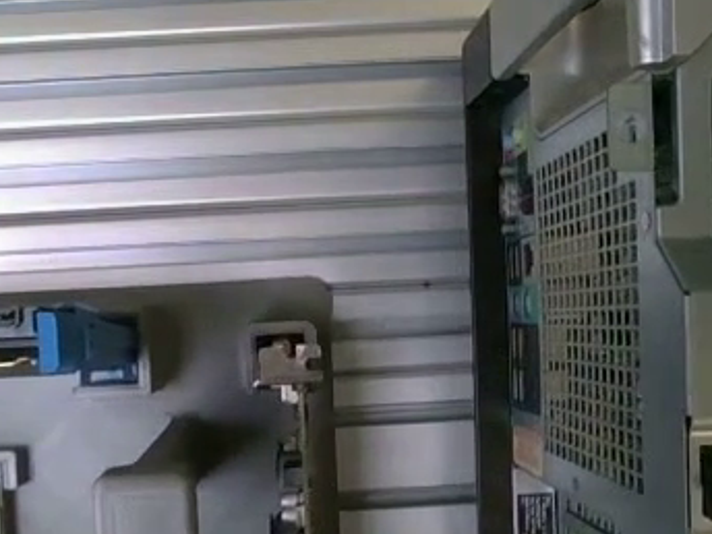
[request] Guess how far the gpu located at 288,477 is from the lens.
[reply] About 299 mm.
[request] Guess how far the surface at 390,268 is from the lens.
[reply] About 386 mm.
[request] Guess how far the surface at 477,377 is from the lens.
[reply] About 367 mm.
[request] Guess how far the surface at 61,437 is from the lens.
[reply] About 355 mm.
